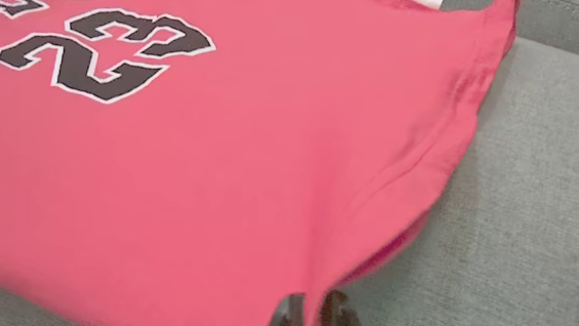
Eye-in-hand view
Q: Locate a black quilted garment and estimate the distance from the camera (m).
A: not in frame
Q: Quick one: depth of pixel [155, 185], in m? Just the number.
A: 0.202
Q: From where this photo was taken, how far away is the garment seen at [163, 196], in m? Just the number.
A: 0.199
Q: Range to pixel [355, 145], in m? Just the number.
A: 0.221
